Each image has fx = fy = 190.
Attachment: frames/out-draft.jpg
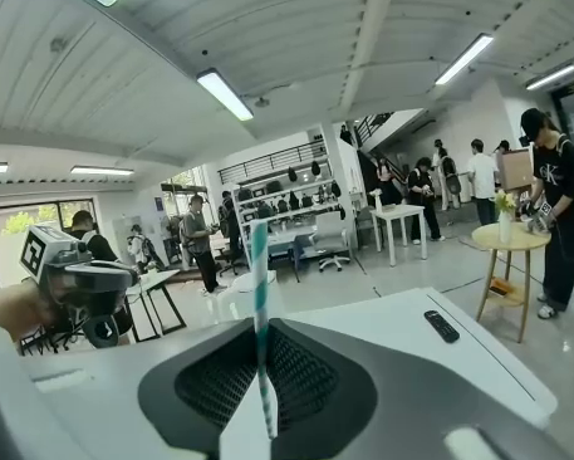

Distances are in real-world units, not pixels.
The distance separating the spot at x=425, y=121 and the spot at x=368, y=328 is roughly 6.05 meters.
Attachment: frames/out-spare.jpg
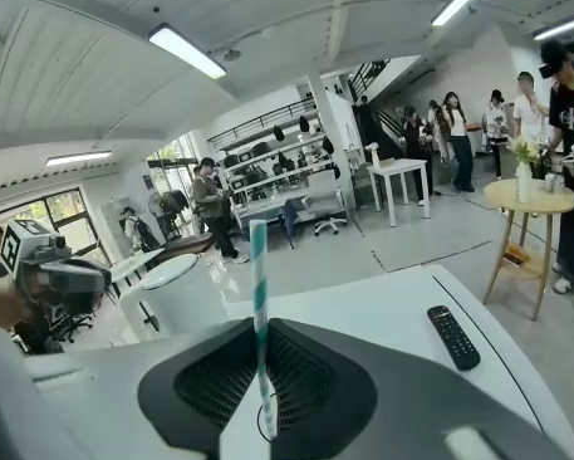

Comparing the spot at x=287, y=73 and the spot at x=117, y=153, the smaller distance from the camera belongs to the spot at x=287, y=73.
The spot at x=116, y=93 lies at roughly 1.55 meters from the camera.
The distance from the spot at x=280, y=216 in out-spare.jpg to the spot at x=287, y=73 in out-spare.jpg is 2.69 meters.
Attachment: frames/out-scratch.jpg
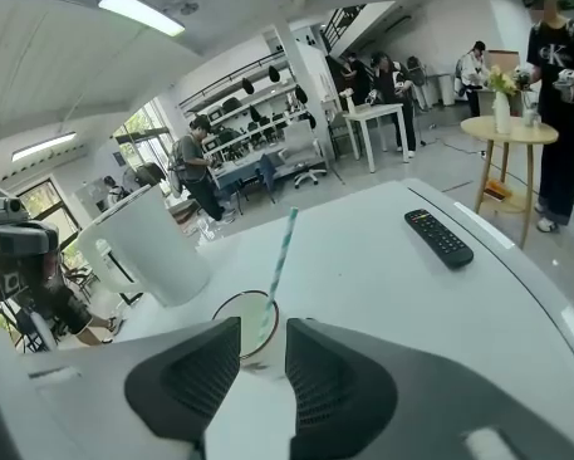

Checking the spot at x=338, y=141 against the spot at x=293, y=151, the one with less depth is the spot at x=293, y=151.
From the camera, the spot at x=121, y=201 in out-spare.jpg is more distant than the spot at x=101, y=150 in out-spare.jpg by 1.04 meters.
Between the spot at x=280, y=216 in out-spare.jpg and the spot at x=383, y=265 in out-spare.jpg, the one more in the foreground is the spot at x=383, y=265 in out-spare.jpg.
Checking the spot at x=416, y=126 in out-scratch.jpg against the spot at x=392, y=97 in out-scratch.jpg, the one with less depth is the spot at x=392, y=97 in out-scratch.jpg.
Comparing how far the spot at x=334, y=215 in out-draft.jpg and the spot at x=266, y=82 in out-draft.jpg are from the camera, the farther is the spot at x=334, y=215 in out-draft.jpg.
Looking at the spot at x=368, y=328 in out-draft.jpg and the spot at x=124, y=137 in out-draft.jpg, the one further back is the spot at x=124, y=137 in out-draft.jpg.
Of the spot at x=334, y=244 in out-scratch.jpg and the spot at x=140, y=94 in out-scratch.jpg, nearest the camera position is the spot at x=334, y=244 in out-scratch.jpg.
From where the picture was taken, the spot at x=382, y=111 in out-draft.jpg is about 3.42 meters away.
